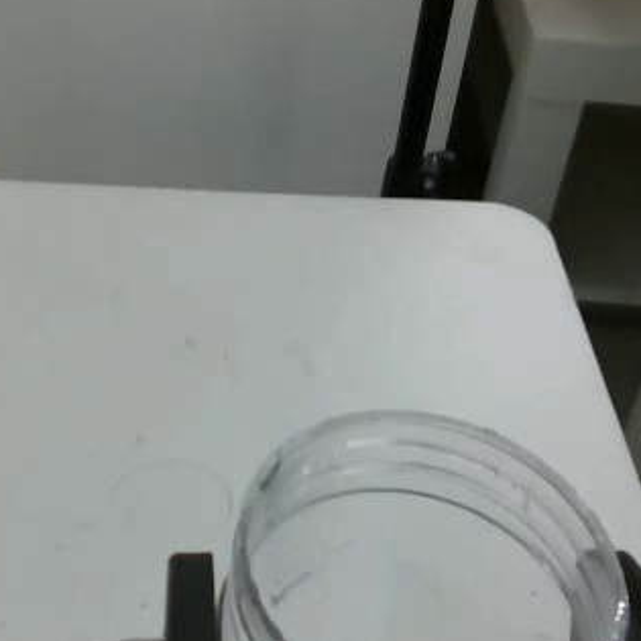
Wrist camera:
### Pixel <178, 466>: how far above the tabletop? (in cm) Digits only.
0

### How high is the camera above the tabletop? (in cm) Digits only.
34

